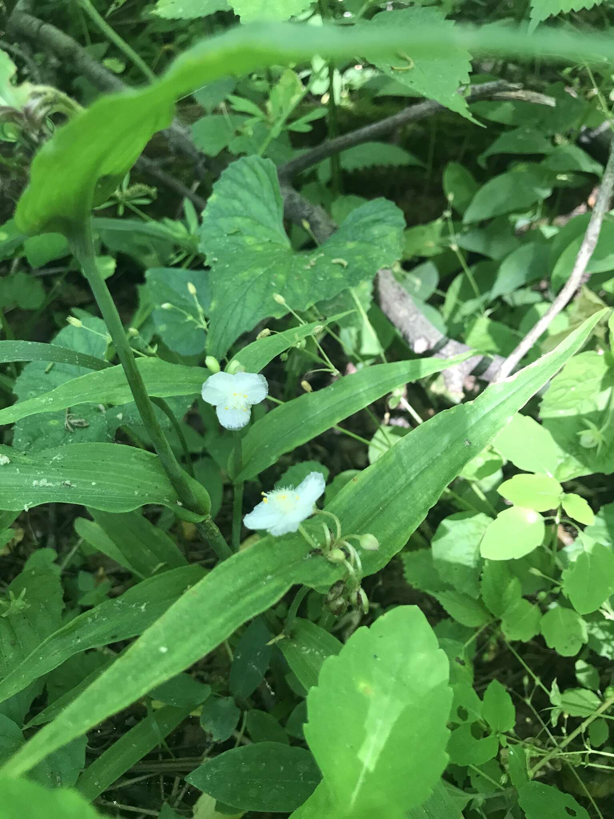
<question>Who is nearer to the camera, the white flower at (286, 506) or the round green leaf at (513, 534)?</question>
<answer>The white flower.</answer>
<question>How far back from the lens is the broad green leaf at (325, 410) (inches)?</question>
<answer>9.0 inches.</answer>
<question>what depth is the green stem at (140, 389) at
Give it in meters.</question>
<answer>0.178 meters.</answer>
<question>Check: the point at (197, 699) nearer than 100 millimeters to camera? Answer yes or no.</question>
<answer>No.</answer>
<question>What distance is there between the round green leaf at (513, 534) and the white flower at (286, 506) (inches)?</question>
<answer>4.0 inches.</answer>
